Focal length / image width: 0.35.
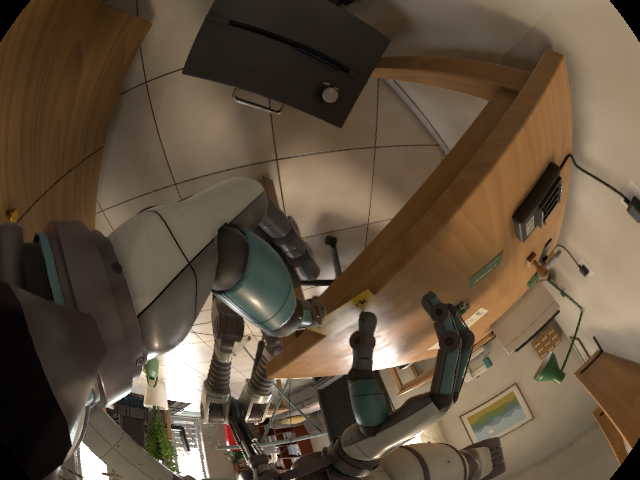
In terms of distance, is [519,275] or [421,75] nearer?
[421,75]

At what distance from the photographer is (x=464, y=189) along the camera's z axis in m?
0.192

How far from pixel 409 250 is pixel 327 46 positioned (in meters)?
0.363

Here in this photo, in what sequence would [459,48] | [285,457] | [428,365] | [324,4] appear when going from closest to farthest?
[324,4] → [459,48] → [428,365] → [285,457]

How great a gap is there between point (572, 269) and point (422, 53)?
3.274ft

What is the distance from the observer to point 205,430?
12.312ft

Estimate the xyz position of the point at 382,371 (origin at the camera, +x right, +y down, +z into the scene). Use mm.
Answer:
(929, 1954, 2891)

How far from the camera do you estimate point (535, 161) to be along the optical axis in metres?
0.184

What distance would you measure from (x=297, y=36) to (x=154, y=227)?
395 mm

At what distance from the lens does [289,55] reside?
291 millimetres

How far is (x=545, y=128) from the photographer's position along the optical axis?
0.153m

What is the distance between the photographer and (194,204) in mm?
85

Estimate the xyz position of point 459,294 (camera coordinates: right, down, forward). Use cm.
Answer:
(25.2, 9.9, 34.9)

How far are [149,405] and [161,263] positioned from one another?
11.285 ft

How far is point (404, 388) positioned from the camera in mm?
2028

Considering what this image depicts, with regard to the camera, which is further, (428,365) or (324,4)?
(428,365)

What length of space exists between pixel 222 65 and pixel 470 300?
0.656 metres

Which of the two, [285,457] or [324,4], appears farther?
[285,457]

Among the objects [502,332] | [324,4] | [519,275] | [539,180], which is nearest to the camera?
[539,180]

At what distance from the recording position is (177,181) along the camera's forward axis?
0.766 metres

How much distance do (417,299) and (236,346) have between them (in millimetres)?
1857

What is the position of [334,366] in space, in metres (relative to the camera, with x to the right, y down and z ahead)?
(0.028, 0.244, 0.391)

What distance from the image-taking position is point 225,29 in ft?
0.751
